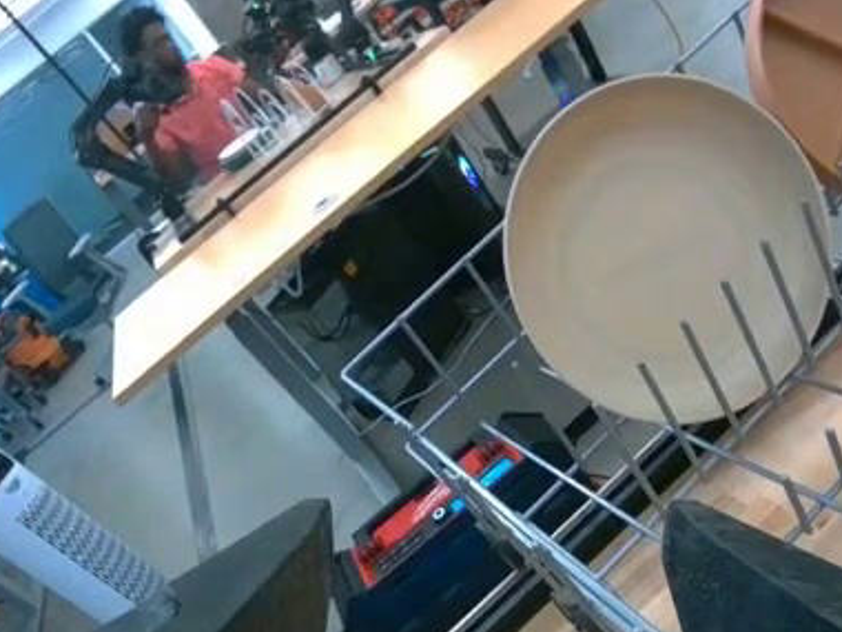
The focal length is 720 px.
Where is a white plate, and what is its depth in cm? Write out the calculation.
Location: (663, 176)
Edges: (665, 76), (665, 395)
Apparent size = 395 − 76 = 319 px
True size ≈ 17.6 cm
Distance = focal length × true size ÷ apparent size = 720 × 17.6 ÷ 319 = 39.7 cm
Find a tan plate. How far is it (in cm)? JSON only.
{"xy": [840, 52], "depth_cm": 43.3}
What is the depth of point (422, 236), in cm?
243.9
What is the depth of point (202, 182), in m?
2.62
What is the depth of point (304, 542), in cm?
8.9
